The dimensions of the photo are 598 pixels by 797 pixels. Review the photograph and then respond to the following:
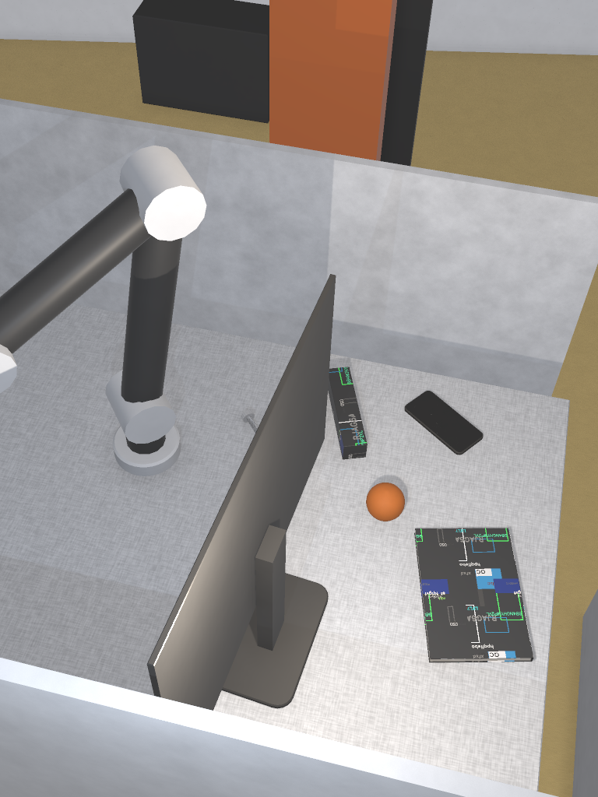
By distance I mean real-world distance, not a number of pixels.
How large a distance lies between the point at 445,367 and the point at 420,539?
712mm

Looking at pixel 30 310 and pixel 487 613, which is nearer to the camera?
pixel 30 310

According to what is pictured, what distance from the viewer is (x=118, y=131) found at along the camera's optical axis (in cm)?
196.3

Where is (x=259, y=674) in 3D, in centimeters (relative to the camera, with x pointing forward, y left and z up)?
(147.5, 6.0, -42.3)

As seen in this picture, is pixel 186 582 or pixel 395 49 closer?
pixel 186 582

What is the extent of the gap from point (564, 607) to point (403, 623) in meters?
1.071

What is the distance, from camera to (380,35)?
8.526ft

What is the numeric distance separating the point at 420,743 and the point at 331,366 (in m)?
0.751

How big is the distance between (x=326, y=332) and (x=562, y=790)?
138.7 centimetres

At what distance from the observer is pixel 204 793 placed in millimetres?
1019

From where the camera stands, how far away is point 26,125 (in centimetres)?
200.8

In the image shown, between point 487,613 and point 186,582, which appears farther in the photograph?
point 487,613

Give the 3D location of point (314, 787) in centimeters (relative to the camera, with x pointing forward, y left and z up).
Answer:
(92.0, -1.5, -37.2)

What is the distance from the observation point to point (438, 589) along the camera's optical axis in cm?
157.0

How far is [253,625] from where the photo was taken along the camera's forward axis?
5.010ft

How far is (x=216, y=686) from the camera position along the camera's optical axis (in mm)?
1282

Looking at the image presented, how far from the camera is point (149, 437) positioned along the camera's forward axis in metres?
1.647
